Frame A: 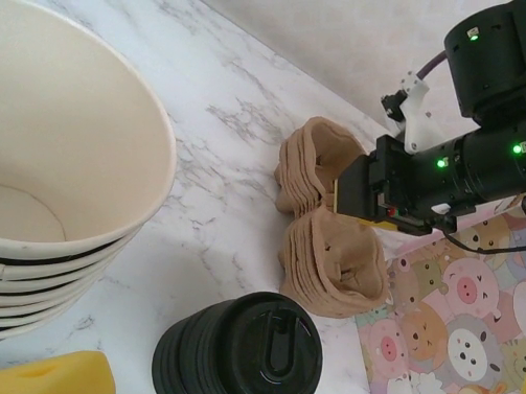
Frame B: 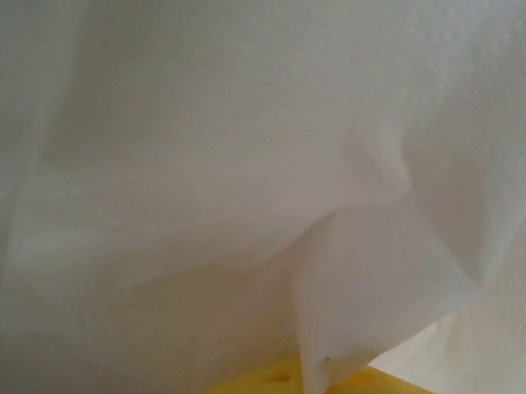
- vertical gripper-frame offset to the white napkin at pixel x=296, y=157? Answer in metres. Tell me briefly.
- Nudge it 0.051 metres up.
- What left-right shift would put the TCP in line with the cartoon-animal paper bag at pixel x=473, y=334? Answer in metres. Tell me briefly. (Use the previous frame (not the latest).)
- Something like 0.147 metres to the right.
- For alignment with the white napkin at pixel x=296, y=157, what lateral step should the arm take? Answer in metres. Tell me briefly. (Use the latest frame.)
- For the white napkin at pixel x=296, y=157: 0.004 metres to the left.
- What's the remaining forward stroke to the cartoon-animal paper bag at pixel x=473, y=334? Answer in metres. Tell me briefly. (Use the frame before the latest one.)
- 0.233 metres ahead.
